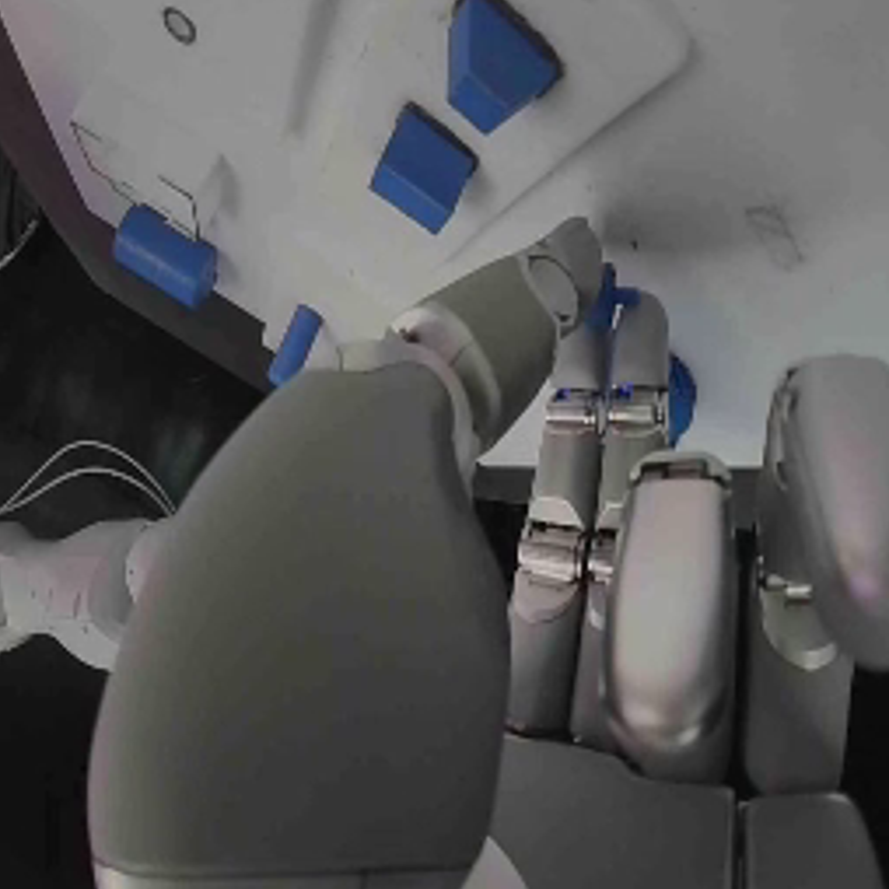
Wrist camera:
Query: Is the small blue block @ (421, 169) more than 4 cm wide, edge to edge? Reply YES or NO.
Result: NO
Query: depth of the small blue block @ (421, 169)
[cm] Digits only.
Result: 10.8
